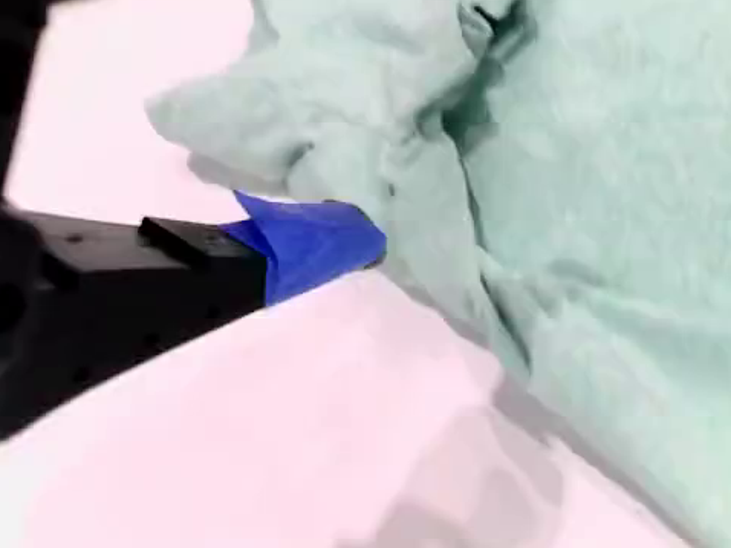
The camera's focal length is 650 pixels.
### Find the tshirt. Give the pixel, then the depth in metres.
(676,208), 0.13 meters

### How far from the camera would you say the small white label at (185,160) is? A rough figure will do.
Not in view.

